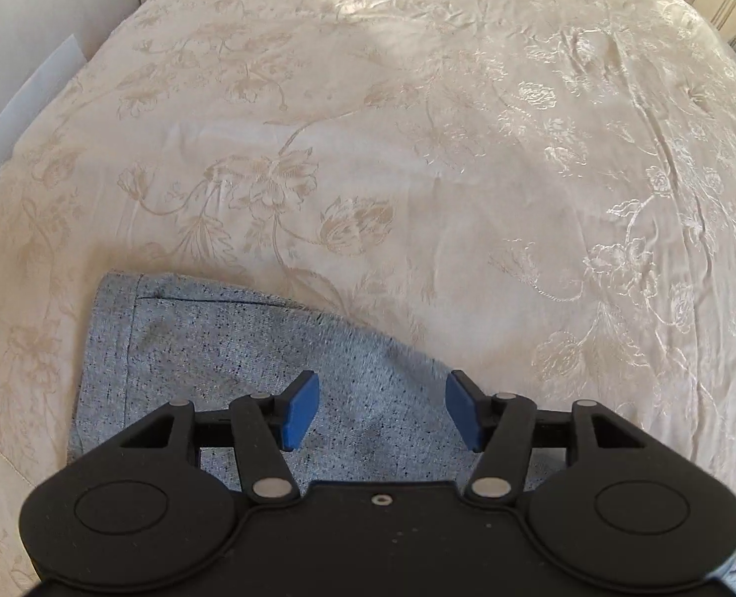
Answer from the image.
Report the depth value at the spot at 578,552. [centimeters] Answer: Looks like 4.1 centimeters.
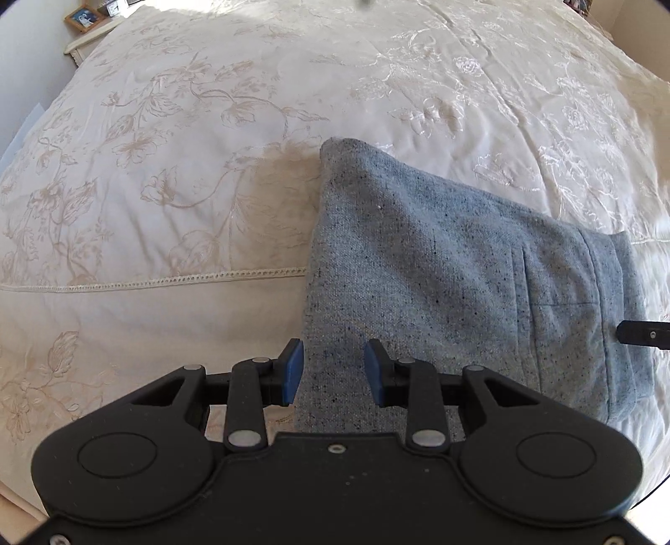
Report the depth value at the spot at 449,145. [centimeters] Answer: Looks like 30.6 centimeters.
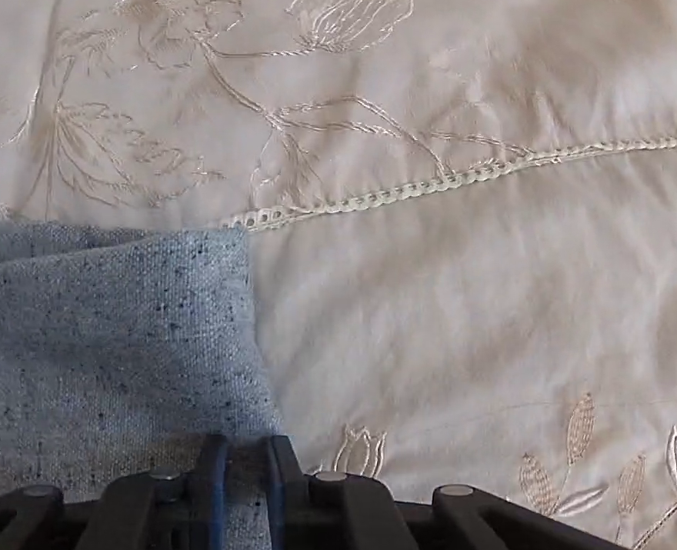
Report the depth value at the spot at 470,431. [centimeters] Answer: Looks like 15.8 centimeters.
